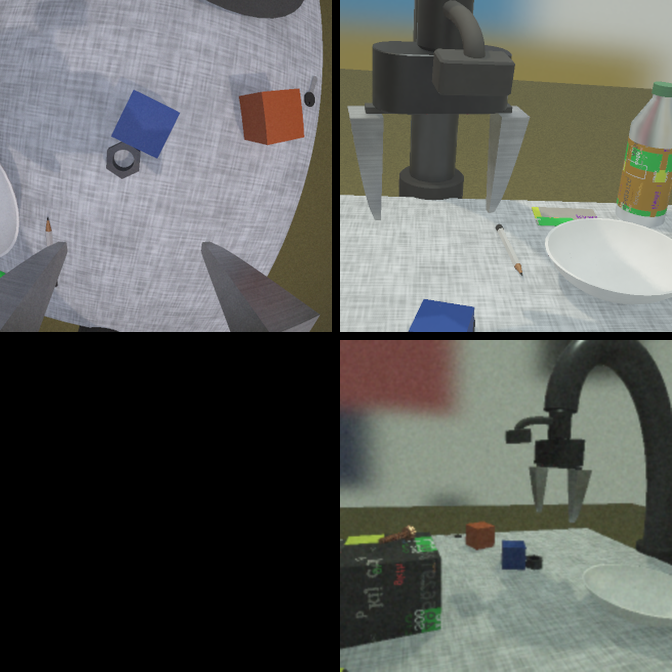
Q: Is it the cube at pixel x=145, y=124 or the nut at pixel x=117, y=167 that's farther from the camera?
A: The nut.
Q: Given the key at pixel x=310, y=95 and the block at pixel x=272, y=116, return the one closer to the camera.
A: The block.
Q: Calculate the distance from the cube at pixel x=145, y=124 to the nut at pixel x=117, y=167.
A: 5.9 cm.
